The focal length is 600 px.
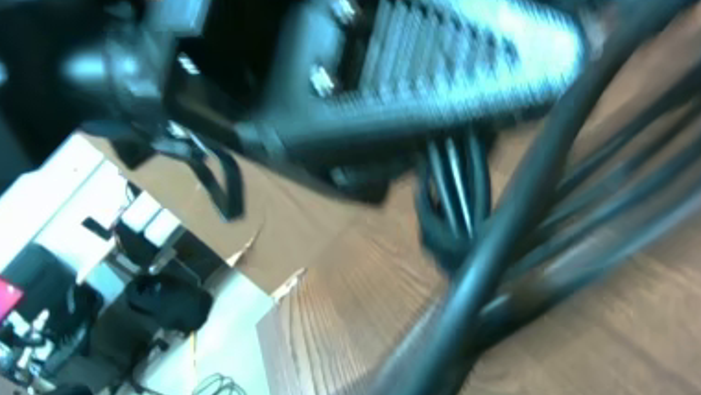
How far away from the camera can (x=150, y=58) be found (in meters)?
0.154

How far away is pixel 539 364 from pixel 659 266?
12.9 centimetres

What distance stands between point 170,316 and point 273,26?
11.970ft

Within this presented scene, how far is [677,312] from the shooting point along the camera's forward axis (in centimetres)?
46.0

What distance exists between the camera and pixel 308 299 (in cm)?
92.7

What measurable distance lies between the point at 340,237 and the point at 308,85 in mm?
848

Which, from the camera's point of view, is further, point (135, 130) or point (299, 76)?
point (135, 130)

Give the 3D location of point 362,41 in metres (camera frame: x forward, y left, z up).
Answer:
(0.163, -0.003, 0.041)

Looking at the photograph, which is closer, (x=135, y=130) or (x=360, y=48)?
(x=360, y=48)

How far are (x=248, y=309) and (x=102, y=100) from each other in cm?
324.7

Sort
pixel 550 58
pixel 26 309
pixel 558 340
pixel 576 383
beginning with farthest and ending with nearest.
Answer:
pixel 26 309, pixel 558 340, pixel 576 383, pixel 550 58

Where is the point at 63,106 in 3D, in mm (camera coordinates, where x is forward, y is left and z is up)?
(242, 116, 37)

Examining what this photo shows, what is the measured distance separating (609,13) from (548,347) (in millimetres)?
435

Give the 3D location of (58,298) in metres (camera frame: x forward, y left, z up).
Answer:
(3.427, 1.720, -0.591)

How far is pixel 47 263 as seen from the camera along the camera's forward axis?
3.506m

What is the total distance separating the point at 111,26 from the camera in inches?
8.64

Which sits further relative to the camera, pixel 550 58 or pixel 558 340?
pixel 558 340

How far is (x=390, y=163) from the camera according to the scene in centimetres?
17.3

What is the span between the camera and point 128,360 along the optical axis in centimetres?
362.7

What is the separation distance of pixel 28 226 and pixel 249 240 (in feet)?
10.190

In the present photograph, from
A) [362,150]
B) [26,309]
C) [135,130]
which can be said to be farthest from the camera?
[26,309]

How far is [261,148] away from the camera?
0.168 metres

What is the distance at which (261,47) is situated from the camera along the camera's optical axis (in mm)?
170
